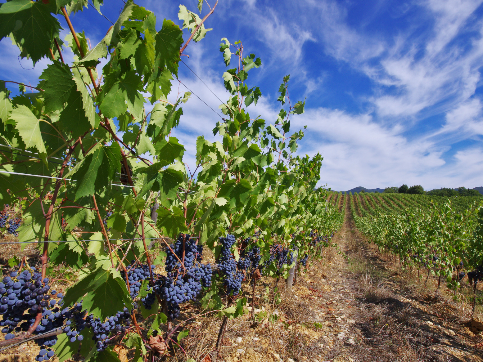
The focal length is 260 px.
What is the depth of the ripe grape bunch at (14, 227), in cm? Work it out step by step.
Edges: (18, 218), (14, 235)
Real size ≈ 17.4 cm
Apparent size = √((18 - 14)² + (235 - 218)²) = 17 px
Depth = focal length · real size / apparent size = 260 · 17.4 / 17 = 266.1 cm
